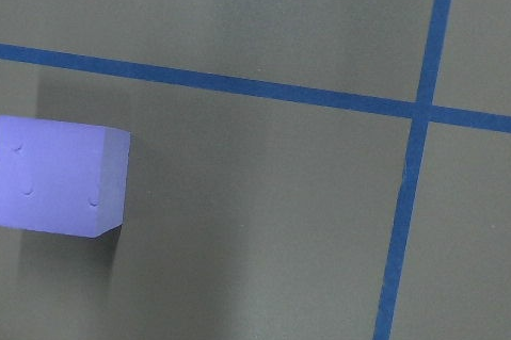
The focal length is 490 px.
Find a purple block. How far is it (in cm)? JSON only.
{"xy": [59, 173], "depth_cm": 26.8}
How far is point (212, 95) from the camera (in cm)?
32.0
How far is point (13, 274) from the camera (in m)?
0.336
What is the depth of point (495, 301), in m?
0.308
